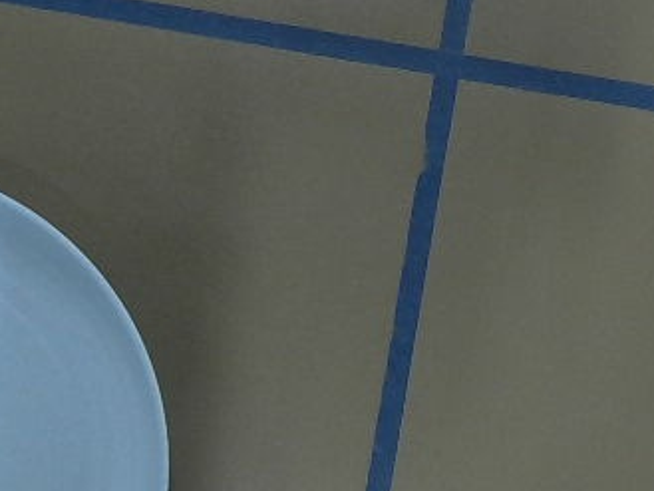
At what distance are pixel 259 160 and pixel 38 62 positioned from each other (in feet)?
0.321

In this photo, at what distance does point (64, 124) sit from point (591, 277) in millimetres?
224

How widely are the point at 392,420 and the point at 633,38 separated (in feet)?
0.610

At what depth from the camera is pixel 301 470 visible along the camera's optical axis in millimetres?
373

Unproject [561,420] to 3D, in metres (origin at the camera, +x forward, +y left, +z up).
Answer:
(0.374, -0.096, -0.072)

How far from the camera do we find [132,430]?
359 millimetres

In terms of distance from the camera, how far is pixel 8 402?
1.216 feet

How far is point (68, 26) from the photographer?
1.243 feet

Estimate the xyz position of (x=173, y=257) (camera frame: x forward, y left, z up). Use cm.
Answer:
(37.7, 6.3, -0.5)

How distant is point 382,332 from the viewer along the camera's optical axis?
0.375 m

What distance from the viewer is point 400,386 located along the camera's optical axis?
374mm

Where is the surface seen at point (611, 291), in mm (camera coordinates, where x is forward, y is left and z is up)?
(377, -117, -19)

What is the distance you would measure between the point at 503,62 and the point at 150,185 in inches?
6.04

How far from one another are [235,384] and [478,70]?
0.163 meters

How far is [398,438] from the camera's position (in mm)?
373

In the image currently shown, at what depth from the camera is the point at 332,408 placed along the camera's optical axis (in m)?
0.374

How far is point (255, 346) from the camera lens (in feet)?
1.231

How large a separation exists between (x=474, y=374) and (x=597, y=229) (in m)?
0.078
